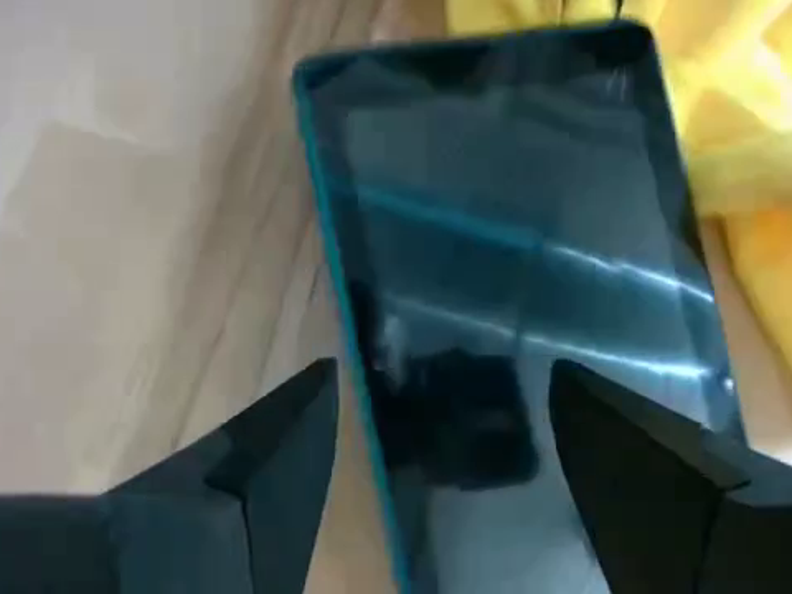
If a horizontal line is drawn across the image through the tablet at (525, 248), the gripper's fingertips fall below it.
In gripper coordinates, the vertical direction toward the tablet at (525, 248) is up.
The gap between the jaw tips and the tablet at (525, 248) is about 4cm.
